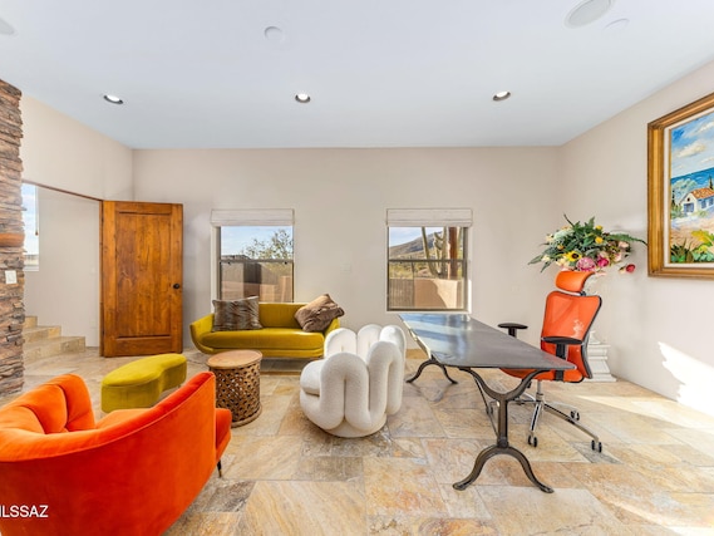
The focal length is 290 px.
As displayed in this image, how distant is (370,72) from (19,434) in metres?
2.98

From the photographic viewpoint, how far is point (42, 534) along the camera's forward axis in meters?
0.91

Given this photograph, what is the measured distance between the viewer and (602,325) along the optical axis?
351cm

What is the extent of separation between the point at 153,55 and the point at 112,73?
54cm

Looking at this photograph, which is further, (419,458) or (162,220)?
(162,220)

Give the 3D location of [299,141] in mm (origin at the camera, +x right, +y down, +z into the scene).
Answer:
(-787, -1684, 3856)

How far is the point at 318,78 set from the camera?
255 centimetres

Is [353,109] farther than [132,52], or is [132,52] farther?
[353,109]

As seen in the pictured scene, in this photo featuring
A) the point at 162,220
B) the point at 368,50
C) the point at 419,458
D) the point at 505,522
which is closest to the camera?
the point at 505,522

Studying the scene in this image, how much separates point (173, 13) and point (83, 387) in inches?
90.3

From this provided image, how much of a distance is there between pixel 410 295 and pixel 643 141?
115 inches

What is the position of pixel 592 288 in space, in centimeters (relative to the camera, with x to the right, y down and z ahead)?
(265, 23, 349)

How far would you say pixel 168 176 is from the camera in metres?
4.07

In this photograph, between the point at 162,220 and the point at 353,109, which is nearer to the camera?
the point at 353,109

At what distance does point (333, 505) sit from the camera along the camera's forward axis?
1498mm

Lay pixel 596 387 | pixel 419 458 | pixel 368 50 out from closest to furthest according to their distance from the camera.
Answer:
pixel 419 458
pixel 368 50
pixel 596 387

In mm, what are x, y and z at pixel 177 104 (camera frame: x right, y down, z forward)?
(-1853, -1671, 2894)

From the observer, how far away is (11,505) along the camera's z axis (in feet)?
2.86

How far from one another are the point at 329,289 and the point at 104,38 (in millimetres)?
3261

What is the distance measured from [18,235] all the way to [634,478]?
5.12 meters

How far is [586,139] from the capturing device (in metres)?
3.79

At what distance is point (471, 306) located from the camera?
14.0 feet

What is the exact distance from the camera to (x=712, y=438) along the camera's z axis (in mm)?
2246
